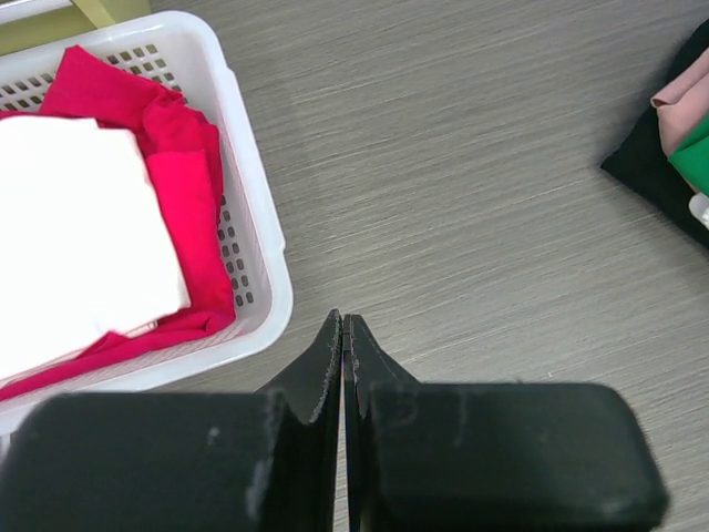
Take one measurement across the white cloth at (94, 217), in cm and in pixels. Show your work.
True size: about 17.7 cm
Edge pixels: (94, 121), (94, 340)
Size in pixels = 340 - 121 = 219 px
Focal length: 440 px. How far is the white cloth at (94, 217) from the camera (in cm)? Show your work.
Distance from the camera = focal length * true size / size in pixels = 440 * 17.7 / 219 = 35.6 cm
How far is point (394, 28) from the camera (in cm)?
43.6
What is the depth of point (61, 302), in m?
0.34
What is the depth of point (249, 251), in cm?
39.4
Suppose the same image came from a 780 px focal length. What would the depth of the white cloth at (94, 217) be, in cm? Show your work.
Distance from the camera = focal length * true size / size in pixels = 780 * 17.7 / 219 = 63.0 cm
